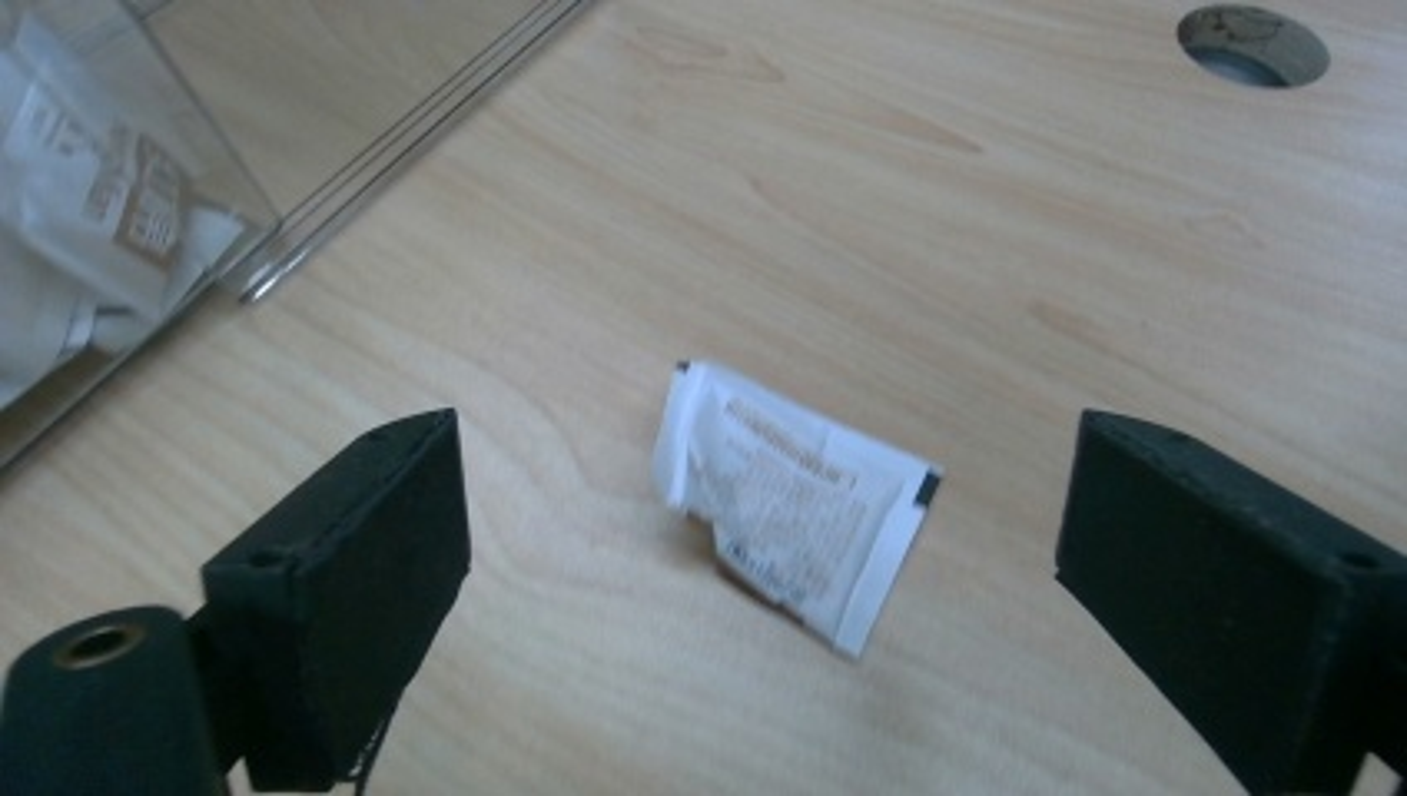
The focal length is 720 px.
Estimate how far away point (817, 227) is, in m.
0.215
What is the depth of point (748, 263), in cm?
20.8
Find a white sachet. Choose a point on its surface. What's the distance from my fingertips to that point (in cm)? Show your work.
Where the fingertips would meet: at (759, 439), depth ≈ 11.2 cm
White sachet: at (791, 499), depth ≈ 14.8 cm
Ahead = object depth - fingertip depth = 14.8 - 11.2 = 3.6 cm
Right of the fingertips ≈ 0.9 cm
Down from the fingertips ≈ 1.4 cm
Total distance = √(ahead² + right² + down²) = √(3.6² + 0.9² + 1.4²) = 4.0 cm
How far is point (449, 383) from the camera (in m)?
0.189
